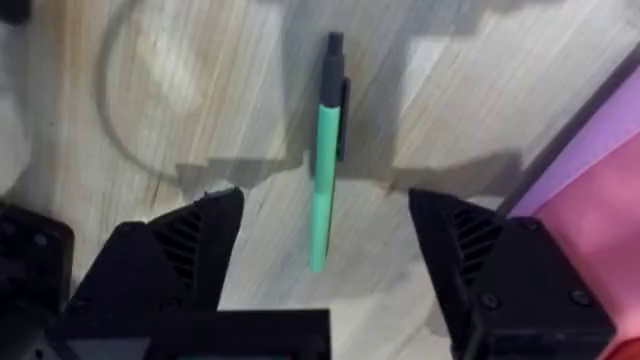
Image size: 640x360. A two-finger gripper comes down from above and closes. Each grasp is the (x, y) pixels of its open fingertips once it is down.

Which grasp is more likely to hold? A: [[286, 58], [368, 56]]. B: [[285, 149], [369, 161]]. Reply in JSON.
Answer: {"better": "B", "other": "off_balance"}

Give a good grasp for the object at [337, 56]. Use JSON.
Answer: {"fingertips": [[288, 170], [360, 183]]}

